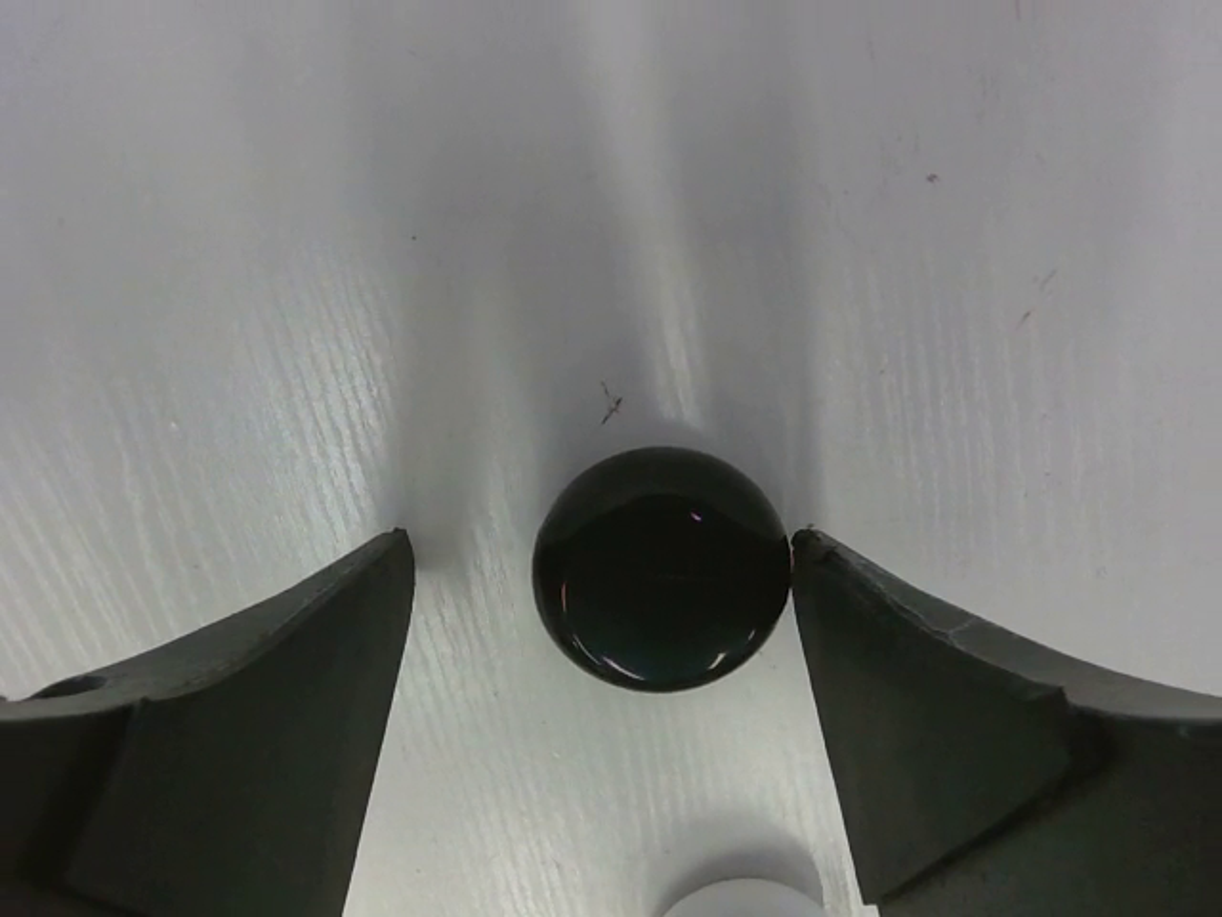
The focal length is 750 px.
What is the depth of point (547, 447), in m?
0.15
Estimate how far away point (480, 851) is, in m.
0.18
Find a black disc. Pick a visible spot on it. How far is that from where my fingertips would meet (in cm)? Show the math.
Where the fingertips would meet: pixel (601, 545), depth ≈ 14.9 cm
Black disc: pixel (659, 549), depth ≈ 13.2 cm
Forward = object depth − fingertip depth = 13.2 − 14.9 = -1.7 cm
Right of the fingertips ≈ 1.0 cm
Down from the fingertips ≈ -0.1 cm
Distance = √(forward² + right² + down²) = √((-1.7)² + 1.0² + (-0.1)²) = 2.0 cm
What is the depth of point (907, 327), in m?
0.14
